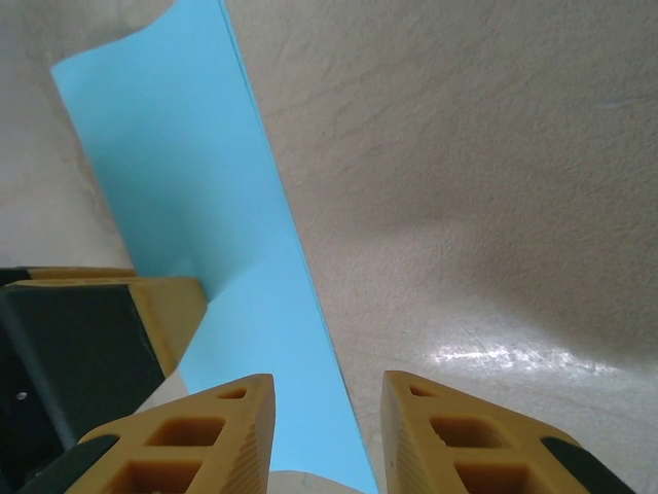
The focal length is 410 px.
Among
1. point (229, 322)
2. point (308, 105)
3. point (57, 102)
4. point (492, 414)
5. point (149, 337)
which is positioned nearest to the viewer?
point (492, 414)

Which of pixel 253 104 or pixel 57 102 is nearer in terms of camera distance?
pixel 253 104

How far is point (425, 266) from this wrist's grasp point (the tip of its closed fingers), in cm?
4.2

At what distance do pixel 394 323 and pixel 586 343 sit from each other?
51 millimetres

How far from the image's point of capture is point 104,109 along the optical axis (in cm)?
18.9

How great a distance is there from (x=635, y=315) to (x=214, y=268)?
0.483 ft

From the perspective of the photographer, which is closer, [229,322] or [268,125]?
[268,125]

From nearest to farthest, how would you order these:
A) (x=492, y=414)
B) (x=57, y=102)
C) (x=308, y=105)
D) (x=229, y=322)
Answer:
(x=492, y=414) < (x=308, y=105) < (x=229, y=322) < (x=57, y=102)

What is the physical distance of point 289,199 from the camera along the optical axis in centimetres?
13.4

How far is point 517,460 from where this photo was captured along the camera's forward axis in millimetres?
58

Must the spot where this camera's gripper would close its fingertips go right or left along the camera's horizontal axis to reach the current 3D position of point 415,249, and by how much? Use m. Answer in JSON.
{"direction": "right", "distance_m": 0.024}

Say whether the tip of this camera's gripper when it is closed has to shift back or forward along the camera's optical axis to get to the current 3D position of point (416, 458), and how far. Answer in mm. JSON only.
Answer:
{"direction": "back", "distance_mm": 32}

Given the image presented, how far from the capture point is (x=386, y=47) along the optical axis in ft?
0.316

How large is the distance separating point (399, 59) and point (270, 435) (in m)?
0.092

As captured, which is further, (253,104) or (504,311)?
(253,104)

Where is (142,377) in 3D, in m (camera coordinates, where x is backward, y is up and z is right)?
(-0.137, -0.045, -0.063)

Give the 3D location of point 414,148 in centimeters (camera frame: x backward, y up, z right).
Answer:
(-10.1, 2.4, 2.2)

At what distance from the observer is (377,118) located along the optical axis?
0.104 meters

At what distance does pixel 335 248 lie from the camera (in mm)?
129

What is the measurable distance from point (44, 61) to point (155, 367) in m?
0.179

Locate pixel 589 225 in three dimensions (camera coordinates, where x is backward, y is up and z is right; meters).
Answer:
(-0.083, 0.004, 0.054)

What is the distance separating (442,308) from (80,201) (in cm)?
22.9

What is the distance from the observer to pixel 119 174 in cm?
20.1

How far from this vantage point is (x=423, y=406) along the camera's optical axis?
7.4 centimetres

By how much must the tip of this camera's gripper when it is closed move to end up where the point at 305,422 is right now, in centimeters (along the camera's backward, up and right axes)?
(-8.1, -4.3, -1.0)

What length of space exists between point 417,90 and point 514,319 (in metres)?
0.061

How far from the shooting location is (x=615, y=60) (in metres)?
0.072
